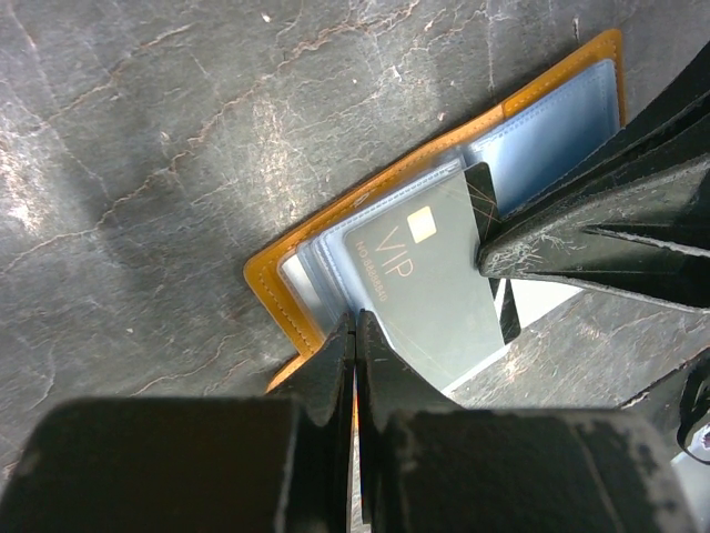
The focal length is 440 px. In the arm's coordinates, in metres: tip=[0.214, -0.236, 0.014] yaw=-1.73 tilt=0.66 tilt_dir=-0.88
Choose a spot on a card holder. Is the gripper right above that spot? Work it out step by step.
Card holder: pixel (262, 277)
Where the gripper would land: (344, 314)
Gap right in the picture ≈ -0.029 m
Gap up in the picture ≈ 0.022 m
Picture right, in the arm's axes = (cos(yaw), sin(yaw)) = (cos(-1.73), sin(-1.73)) = (-0.159, -0.987)
Picture up, in the arm's axes = (-sin(yaw), cos(yaw)) = (0.987, -0.159)
Move = gap right × picture right + gap up × picture up = -0.029 × (-0.159, -0.987) + 0.022 × (0.987, -0.159) = (0.026, 0.025) m
New position = tip + move = (0.214, -0.236) + (0.026, 0.025) = (0.240, -0.211) m
Length of the move = √(0.026² + 0.025²) = 0.036 m
Lined up (within 0.02 m)? 0.036 ≥ 0.02, so no
